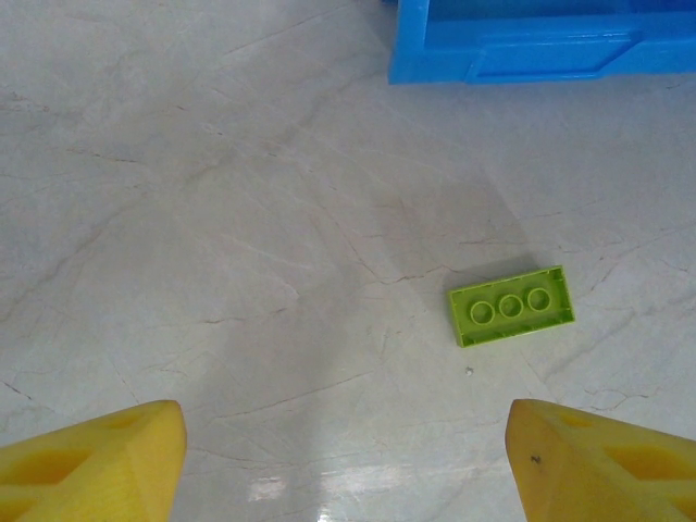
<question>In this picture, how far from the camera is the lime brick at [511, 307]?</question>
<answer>23.1 cm</answer>
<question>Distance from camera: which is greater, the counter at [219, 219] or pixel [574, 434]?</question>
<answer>The counter at [219, 219]</answer>
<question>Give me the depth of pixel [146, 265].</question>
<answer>23.9 cm</answer>
